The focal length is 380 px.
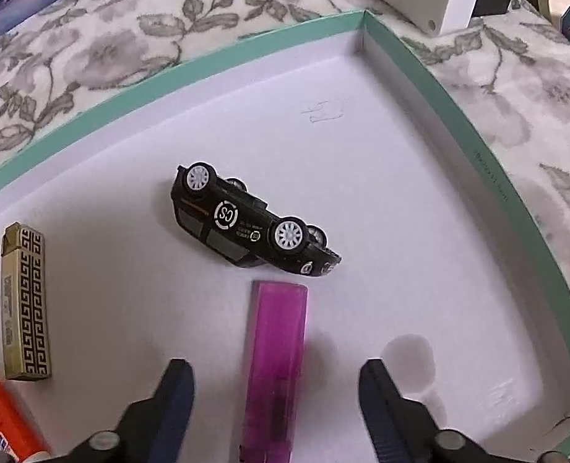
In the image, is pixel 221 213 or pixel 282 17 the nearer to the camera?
pixel 221 213

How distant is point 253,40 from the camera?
0.589 ft

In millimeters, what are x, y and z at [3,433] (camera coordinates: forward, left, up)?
(121, 131, -90)

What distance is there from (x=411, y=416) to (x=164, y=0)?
0.315 m

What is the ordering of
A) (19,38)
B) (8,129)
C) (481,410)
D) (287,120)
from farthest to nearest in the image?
(19,38), (8,129), (287,120), (481,410)

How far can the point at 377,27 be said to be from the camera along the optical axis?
18.0 cm

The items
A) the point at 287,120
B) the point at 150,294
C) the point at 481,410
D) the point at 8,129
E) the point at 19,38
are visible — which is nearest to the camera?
the point at 481,410

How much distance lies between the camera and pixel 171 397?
89mm

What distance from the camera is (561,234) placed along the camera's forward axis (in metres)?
0.153

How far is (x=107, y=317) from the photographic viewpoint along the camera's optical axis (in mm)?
159

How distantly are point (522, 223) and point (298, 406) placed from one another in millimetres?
117

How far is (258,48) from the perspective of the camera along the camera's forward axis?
7.25 inches

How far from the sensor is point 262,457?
121 mm

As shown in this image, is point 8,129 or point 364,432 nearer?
point 364,432

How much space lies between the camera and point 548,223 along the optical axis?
15.6 centimetres

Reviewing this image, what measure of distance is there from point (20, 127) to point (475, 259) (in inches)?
11.84

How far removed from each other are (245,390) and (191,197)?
7.9cm

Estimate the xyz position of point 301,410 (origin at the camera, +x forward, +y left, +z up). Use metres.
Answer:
(0.136, -0.007, -0.069)

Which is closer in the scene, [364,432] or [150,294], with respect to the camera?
[364,432]

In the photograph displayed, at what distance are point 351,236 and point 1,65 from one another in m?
0.364

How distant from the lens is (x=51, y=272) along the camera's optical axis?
0.565 ft

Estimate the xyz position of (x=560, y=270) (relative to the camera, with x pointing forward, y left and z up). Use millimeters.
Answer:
(118, -106, -12)

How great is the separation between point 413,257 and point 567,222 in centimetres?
9.1
